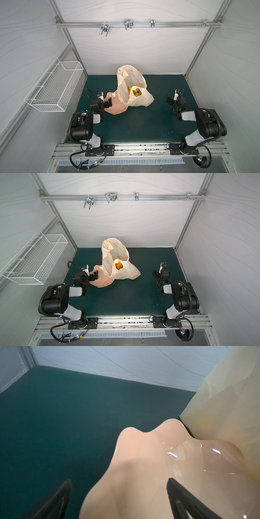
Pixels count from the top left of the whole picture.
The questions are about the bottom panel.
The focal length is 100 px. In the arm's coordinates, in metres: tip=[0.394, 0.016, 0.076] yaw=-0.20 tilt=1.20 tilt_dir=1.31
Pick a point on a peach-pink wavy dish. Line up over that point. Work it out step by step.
Peach-pink wavy dish: at (144, 466)
Where the gripper would land: (111, 499)
Error right in the picture ≈ 0.050 m
Error up in the picture ≈ 0.041 m
Picture right, in the arm's axes = (cos(yaw), sin(yaw)) = (cos(-0.20), sin(-0.20)) = (0.980, -0.199)
Picture up, in the arm's axes = (-sin(yaw), cos(yaw)) = (0.199, 0.980)
Move = error right × picture right + error up × picture up = 0.050 × (0.980, -0.199) + 0.041 × (0.199, 0.980) = (0.057, 0.030) m
New position = tip + move = (0.394, 0.016) + (0.057, 0.030) = (0.451, 0.046) m
Length of the move = √(0.057² + 0.030²) = 0.064 m
Already lined up (within 0.02 m)? 0.064 ≥ 0.02, so no
